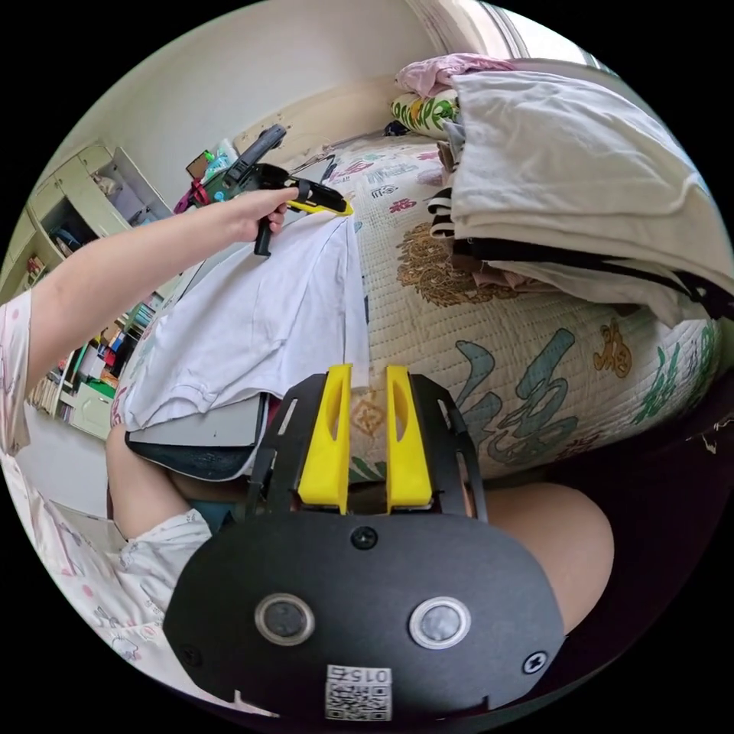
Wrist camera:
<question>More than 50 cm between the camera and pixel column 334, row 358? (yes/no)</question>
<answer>no</answer>
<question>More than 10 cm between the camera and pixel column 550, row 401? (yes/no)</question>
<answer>yes</answer>
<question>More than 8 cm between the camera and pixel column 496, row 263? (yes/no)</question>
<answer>yes</answer>
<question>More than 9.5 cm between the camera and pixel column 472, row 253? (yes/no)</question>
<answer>yes</answer>
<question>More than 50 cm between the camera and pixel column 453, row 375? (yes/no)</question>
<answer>no</answer>
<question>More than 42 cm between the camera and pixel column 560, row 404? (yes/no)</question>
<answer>no</answer>
